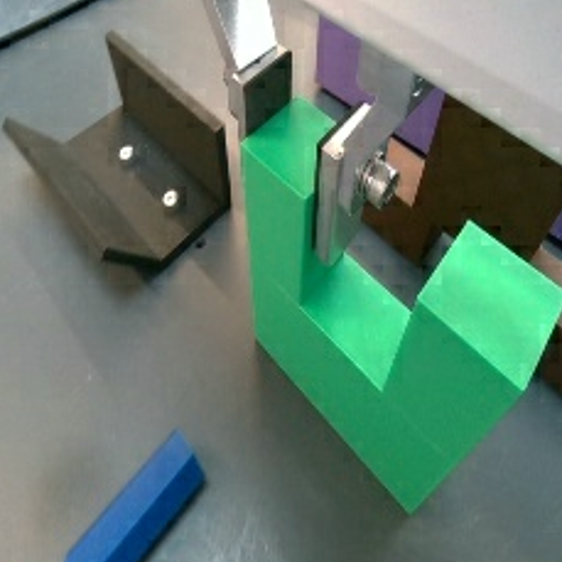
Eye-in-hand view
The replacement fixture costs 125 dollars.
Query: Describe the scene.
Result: A metal gripper holds one arm of a green U-shaped block above a grey surface. A dark angled fixture with two screws sits to the left, and part of a blue piece is visible at the bottom. Brown and purple objects are partly hidden behind the gripper on the right.
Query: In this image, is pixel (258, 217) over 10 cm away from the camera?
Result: yes
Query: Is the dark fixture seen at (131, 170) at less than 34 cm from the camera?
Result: yes
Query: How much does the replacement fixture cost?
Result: The replacement fixture costs 125 dollars.
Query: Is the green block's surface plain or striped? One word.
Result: Plain
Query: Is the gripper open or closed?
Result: Closed on the green block
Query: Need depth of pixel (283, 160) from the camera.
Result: 13.4 cm
